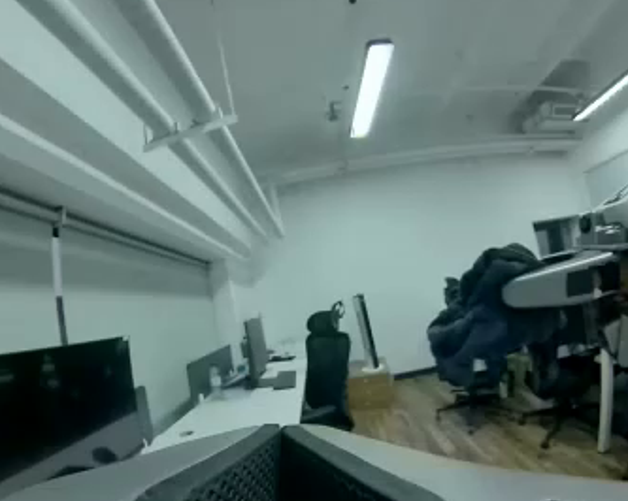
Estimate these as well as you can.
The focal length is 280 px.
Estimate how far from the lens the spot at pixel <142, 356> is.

1.38 m.

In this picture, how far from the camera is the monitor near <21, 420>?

0.33 m.

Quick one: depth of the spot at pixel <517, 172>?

3.98 m.

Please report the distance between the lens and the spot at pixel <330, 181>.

3.92 m.

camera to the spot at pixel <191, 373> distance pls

1.38 m.

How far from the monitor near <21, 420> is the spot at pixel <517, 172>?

5.43 m.

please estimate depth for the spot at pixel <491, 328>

0.23 m.

